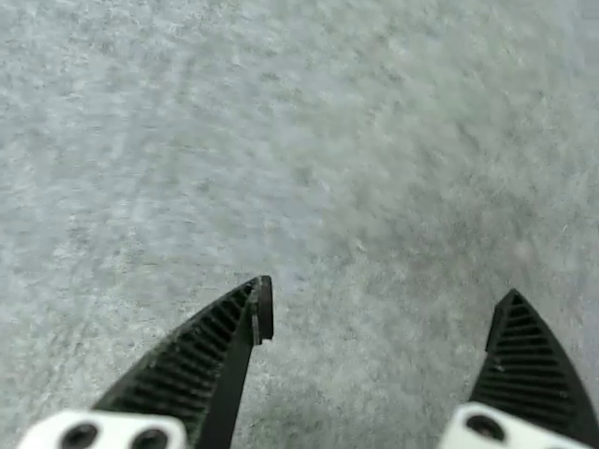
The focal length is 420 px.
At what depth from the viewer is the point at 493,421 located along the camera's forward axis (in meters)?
0.072

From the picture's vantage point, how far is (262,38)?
0.239 m

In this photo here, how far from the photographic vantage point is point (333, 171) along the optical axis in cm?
24.3

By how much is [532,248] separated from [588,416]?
19.8 cm

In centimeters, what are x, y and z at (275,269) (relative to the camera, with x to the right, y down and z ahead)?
(-0.8, 2.8, 24.0)

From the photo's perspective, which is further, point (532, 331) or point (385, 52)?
point (385, 52)

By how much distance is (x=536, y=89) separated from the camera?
254 mm

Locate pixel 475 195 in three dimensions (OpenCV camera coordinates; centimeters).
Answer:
(10.9, -1.4, 25.0)

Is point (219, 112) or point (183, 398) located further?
point (219, 112)

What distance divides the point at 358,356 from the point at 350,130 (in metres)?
0.130

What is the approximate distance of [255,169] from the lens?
0.240 meters

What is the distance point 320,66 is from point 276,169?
64 millimetres

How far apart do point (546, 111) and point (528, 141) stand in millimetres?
21

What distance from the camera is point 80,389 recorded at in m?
0.231

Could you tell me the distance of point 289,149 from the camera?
24.1cm

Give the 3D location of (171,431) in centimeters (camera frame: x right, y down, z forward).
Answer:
(-2.0, 3.5, 7.2)

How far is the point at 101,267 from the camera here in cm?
23.2

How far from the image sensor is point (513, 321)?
4.14 inches

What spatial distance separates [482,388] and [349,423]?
0.578 feet

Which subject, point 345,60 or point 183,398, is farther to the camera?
point 345,60

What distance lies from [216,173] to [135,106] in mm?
57
